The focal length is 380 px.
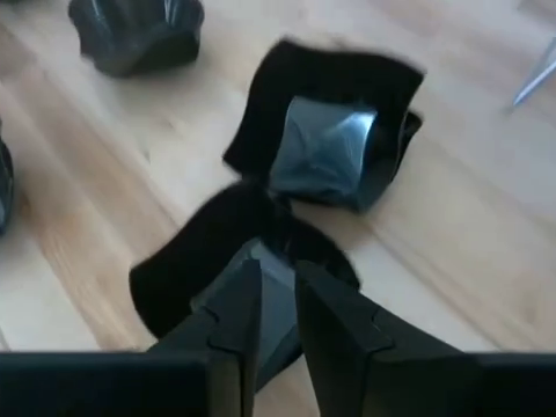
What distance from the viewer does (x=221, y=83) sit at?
280mm

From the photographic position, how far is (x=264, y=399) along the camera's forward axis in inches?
7.55

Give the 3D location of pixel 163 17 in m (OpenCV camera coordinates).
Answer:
(-0.078, -0.131, 0.251)

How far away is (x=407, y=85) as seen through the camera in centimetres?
20.6

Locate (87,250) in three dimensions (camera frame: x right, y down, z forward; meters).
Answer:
(-0.123, 0.027, 0.231)

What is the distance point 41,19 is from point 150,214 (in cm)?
24.4

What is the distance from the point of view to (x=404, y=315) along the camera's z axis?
207mm

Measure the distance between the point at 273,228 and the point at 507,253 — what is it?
12.8 cm

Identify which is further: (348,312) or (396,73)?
(396,73)

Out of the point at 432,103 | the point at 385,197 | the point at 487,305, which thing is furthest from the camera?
the point at 432,103

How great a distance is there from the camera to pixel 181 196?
0.799 feet

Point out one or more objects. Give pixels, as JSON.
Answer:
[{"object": "plate", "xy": [242, 261]}]

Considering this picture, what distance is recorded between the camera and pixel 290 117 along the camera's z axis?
0.739 ft

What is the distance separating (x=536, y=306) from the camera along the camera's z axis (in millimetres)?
205

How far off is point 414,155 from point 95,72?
25.3cm

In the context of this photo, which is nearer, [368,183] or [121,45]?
[368,183]

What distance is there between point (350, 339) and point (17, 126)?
1.038 feet

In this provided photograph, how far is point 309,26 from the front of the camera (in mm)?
298
